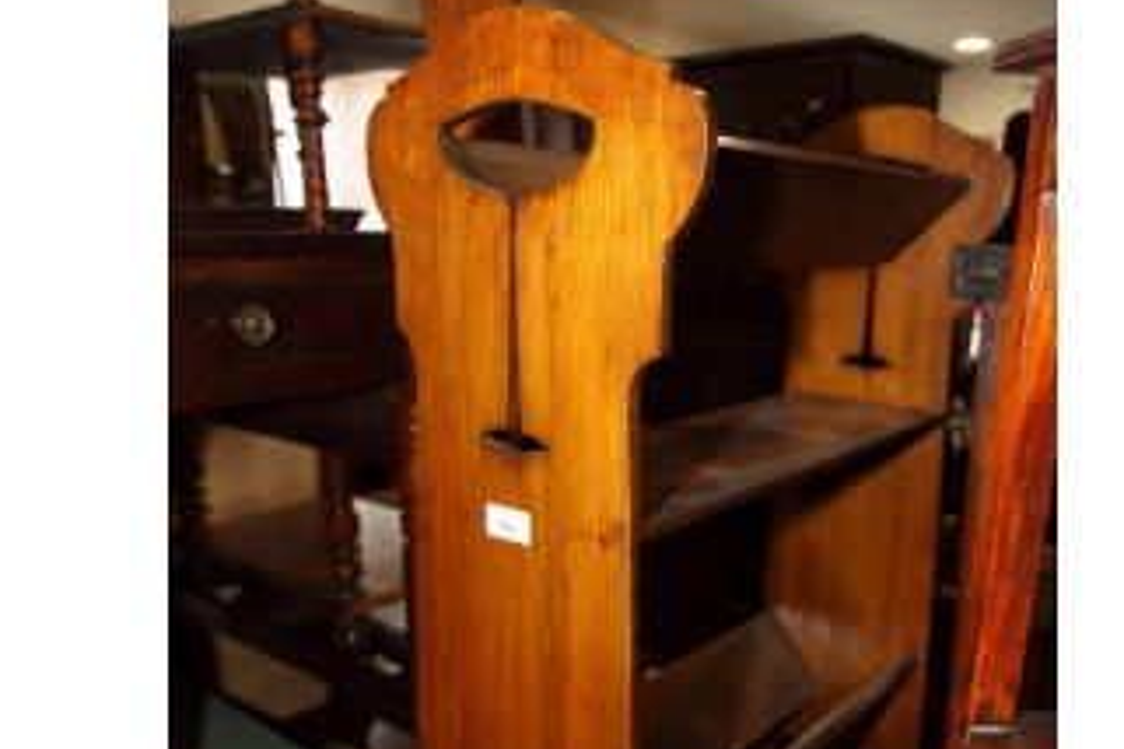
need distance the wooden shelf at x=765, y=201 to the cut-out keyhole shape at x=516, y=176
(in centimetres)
20.8 cm

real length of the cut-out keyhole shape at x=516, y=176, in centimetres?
26.5 cm

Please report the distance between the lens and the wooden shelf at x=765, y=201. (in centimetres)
105.6 cm

